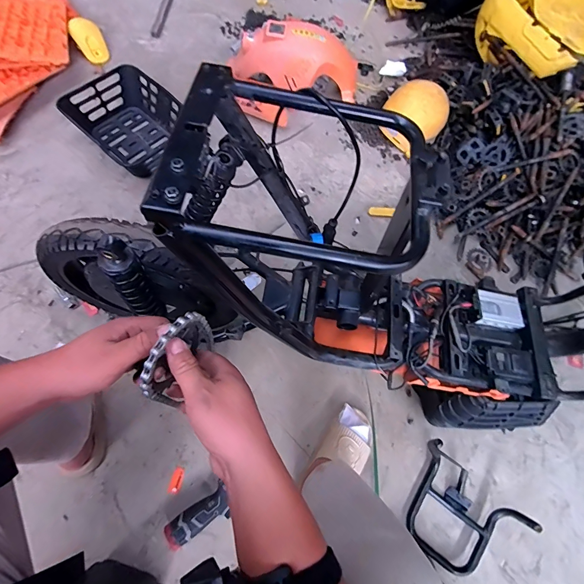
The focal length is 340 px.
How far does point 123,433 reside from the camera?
77.2 centimetres

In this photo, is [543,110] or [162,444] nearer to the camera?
[162,444]

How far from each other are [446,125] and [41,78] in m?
1.329

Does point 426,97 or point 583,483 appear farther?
point 426,97

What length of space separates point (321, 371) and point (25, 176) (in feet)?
3.236

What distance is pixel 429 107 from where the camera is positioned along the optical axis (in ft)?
3.554

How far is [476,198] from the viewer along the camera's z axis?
105.7cm

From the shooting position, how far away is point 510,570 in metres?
0.791

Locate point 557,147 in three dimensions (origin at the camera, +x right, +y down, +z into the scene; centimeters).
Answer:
(79.5, -43.2, 101.9)

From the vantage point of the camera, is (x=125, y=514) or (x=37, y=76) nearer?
(x=125, y=514)

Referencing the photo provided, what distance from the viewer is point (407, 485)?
82.6cm

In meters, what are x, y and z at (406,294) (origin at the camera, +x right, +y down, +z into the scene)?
(0.232, 0.005, 0.686)

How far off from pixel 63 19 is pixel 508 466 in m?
1.949

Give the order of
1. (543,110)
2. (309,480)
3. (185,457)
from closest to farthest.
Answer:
1. (309,480)
2. (185,457)
3. (543,110)

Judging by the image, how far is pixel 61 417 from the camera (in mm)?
623

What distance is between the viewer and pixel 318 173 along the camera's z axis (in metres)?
1.104

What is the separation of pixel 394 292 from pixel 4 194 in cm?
108.0

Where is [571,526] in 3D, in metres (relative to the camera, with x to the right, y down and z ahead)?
(0.687, 0.576, 0.836)

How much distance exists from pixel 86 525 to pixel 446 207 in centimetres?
122.6

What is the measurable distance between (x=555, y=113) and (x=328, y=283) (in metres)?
0.992

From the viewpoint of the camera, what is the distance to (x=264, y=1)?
1387 mm

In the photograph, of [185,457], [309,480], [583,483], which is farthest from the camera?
[583,483]

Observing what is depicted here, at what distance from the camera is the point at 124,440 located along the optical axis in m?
0.769
